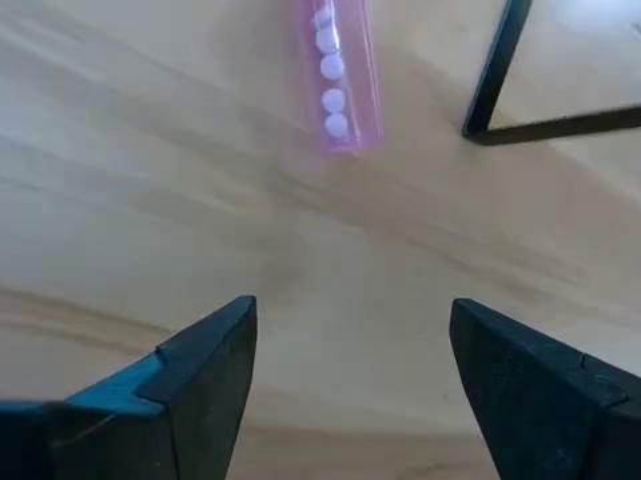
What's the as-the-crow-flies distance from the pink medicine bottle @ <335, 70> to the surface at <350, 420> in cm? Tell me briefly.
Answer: It comes to 13.2 cm.
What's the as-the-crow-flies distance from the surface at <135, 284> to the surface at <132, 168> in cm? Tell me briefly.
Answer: It comes to 3.5 cm.
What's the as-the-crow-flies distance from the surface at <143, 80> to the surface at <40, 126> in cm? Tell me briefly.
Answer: It comes to 3.1 cm.
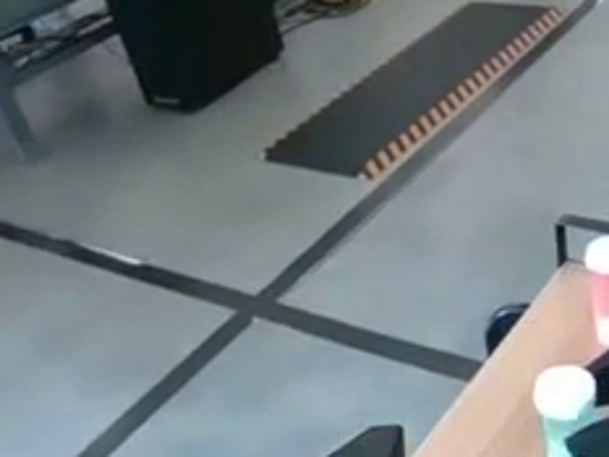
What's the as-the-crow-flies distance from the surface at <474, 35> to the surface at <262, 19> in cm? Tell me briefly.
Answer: It comes to 86.7 cm.
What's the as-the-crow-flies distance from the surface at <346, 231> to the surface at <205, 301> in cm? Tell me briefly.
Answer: It comes to 45.1 cm.
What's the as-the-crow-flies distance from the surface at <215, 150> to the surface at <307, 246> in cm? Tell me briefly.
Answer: It comes to 81.8 cm.
